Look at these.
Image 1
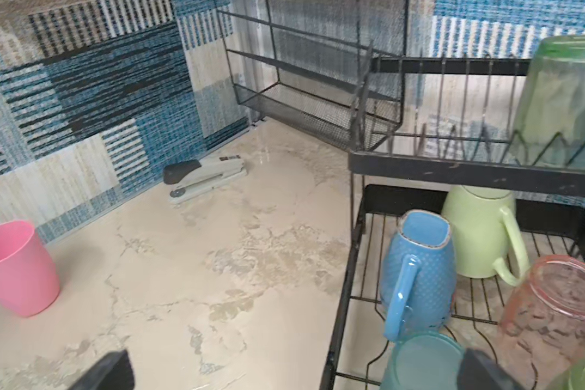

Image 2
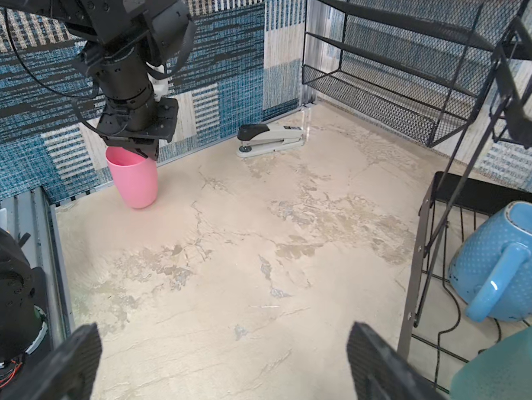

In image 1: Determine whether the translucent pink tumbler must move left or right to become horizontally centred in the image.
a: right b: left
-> b
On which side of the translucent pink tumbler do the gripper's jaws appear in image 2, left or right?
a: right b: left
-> a
